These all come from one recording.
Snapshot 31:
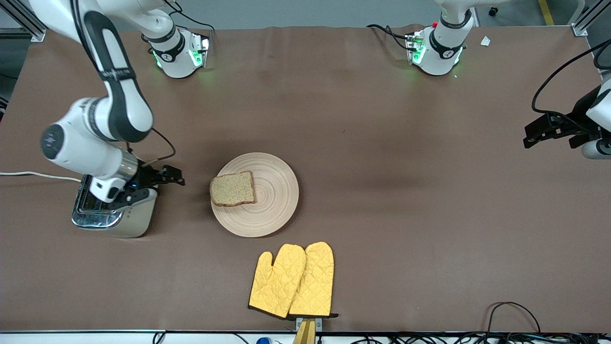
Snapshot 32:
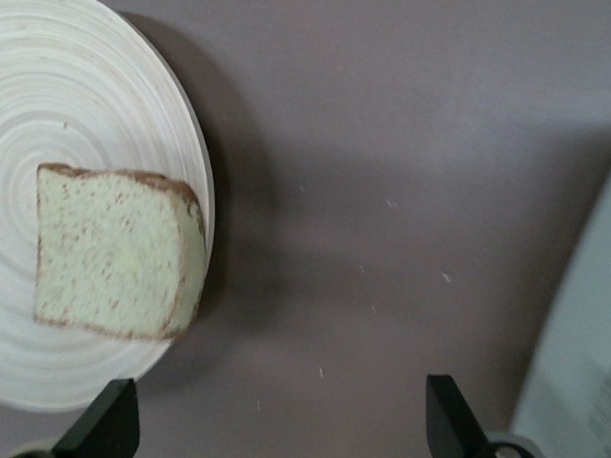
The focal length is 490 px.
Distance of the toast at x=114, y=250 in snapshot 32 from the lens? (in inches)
Roughly 12.9 in from the viewpoint.
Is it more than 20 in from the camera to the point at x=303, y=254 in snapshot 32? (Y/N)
N
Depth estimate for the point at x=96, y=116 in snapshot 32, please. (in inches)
It's 13.6 in away.
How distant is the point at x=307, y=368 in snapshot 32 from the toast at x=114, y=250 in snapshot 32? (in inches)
Approximately 6.1 in.
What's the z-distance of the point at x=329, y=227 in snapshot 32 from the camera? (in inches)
The depth is 13.1 in.
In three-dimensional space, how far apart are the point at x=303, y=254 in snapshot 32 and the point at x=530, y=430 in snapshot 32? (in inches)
Approximately 6.8 in.
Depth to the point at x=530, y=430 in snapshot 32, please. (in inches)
Depth: 10.7 in.
